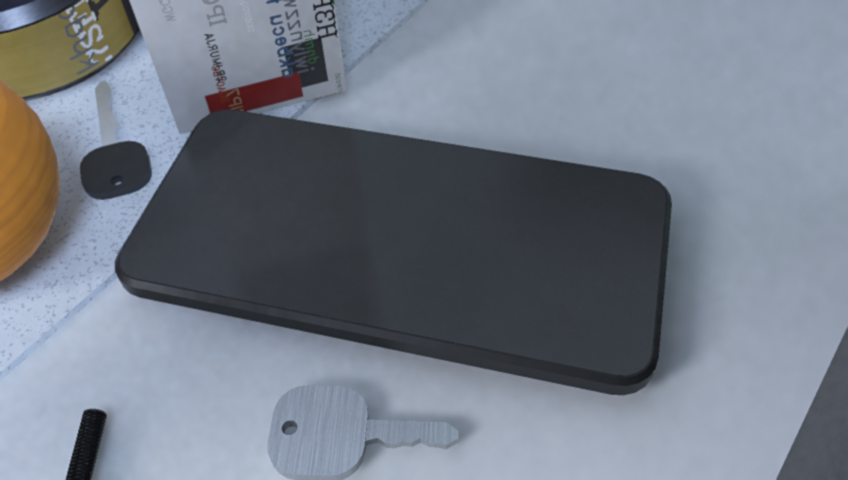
Of the spot at (44, 43) and the phone at pixel (412, 248), the one in front from the camera's view is the phone at pixel (412, 248).
Relative to the camera, the key at pixel (338, 433) sits at a depth of 19.9 centimeters.
The spot at (452, 393) sits 20.9 centimeters from the camera.
In this image, the depth of the spot at (408, 290) is roughly 21.6 centimeters.
Along the camera's viewing axis, the spot at (637, 97) is 27.6 centimeters out.
The spot at (95, 299) sits 23.1 centimeters from the camera.
As the crow flies, the phone at pixel (412, 248) to the key at pixel (338, 433) is 5.5 centimeters.
